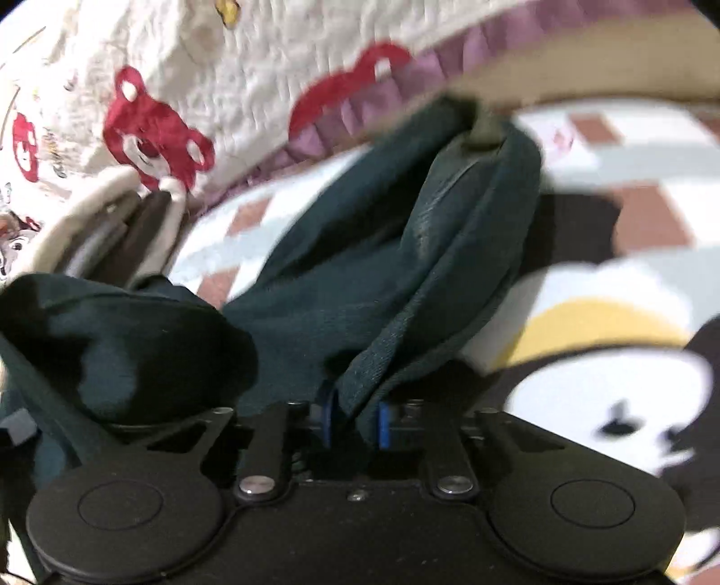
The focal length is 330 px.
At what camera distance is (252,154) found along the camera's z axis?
0.414 m

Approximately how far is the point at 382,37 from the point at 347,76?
0.064 metres

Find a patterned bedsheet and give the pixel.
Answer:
(585, 215)

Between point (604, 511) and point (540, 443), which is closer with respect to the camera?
point (604, 511)

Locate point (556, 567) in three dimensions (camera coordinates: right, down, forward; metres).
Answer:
(0.029, 0.038, 0.033)

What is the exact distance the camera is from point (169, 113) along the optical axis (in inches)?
14.45

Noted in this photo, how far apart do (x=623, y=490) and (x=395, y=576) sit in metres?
0.048

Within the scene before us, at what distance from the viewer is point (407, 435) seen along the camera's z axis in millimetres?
87

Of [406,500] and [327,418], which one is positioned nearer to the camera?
[406,500]

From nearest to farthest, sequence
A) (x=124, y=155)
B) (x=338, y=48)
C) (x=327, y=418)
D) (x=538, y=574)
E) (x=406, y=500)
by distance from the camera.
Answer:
(x=538, y=574)
(x=406, y=500)
(x=327, y=418)
(x=338, y=48)
(x=124, y=155)

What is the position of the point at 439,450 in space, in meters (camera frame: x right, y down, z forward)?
(0.017, 0.031, 0.071)

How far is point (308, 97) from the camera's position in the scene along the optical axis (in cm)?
34.1

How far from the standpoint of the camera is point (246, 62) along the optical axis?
12.08 inches

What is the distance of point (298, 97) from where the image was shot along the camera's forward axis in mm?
342

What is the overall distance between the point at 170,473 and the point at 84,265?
0.429 metres

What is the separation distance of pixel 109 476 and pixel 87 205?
0.468 meters

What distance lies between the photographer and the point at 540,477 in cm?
5.5

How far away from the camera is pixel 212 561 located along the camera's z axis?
0.036 metres
